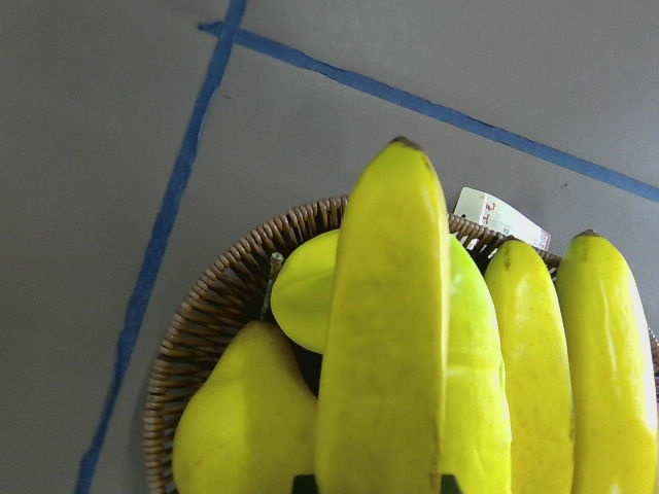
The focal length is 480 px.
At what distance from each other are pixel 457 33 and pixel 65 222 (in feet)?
0.885

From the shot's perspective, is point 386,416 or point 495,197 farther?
point 495,197

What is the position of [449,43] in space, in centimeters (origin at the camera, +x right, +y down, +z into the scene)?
(7.9, -13.4, 31.5)

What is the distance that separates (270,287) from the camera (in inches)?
9.60

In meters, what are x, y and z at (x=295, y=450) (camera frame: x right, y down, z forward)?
(-0.015, 0.087, 0.201)

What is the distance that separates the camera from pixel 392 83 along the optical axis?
30.5 centimetres

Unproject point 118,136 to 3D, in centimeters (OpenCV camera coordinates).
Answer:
(-12.0, -6.2, 26.9)

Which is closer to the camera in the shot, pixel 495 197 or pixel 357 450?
pixel 357 450

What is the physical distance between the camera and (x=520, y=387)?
209 millimetres

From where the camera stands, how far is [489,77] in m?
0.320

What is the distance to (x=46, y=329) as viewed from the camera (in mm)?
257

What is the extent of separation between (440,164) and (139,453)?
249mm

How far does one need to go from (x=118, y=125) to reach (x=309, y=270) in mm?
142

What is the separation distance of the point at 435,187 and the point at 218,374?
14.1 centimetres

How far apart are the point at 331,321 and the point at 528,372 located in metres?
0.115

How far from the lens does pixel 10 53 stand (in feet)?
0.849

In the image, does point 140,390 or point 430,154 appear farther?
point 430,154

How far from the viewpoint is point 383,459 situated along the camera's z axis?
126mm

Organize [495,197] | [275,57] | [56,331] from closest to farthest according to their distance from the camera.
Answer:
[56,331], [275,57], [495,197]

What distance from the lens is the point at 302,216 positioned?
24.4cm

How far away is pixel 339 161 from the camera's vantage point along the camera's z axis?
29.5 cm

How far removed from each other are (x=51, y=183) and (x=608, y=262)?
0.295m

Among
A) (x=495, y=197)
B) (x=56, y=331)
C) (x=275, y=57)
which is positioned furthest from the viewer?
(x=495, y=197)
